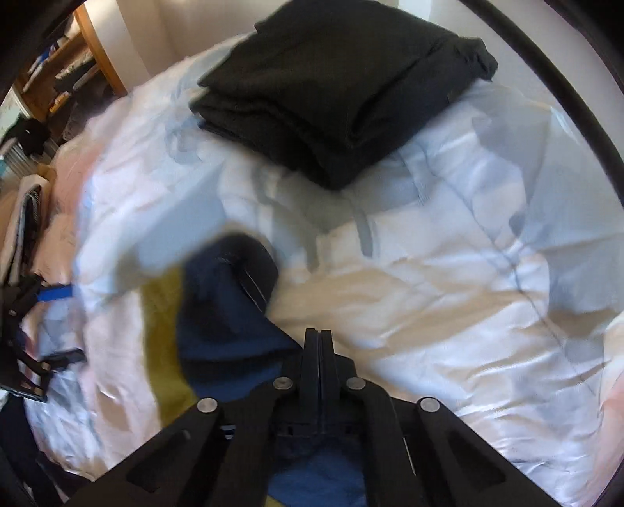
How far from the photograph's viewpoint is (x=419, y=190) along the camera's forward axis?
0.419 feet

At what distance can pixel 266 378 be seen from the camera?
104 mm

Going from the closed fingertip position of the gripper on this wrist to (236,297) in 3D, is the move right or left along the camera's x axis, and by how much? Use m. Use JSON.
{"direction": "left", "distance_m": 0.039}

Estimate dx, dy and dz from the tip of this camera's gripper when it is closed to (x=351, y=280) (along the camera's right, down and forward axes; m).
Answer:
(0.020, -0.031, 0.002)

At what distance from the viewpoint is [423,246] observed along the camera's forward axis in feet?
0.416

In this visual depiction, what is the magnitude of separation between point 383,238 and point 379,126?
63 mm

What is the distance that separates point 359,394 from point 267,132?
14.3 cm

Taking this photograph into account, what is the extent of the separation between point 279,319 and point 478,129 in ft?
0.532

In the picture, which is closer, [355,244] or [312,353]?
[312,353]

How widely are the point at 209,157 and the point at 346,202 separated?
113 mm

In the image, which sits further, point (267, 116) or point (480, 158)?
point (267, 116)

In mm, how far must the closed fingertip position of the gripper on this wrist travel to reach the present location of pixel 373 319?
33

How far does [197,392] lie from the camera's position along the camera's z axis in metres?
0.107

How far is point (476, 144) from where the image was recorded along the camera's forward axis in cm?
10.2

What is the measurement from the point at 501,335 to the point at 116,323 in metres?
0.256

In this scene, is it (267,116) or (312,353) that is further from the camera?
(267,116)

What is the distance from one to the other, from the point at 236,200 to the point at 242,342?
0.091 metres

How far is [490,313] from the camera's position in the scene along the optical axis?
101mm

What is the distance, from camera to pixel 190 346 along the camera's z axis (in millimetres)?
113

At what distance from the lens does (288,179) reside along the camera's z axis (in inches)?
5.85

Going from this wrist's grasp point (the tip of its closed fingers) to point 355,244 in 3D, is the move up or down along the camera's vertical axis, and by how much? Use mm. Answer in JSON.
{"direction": "up", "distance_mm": 52}

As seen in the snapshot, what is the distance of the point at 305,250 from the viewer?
0.451ft

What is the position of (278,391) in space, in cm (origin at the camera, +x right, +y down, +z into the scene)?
(-1.1, 3.8, 6.9)

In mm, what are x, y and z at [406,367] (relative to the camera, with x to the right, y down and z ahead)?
(48, 50, 110)

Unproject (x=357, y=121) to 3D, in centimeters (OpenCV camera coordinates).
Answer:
(2.2, -7.4, 10.1)
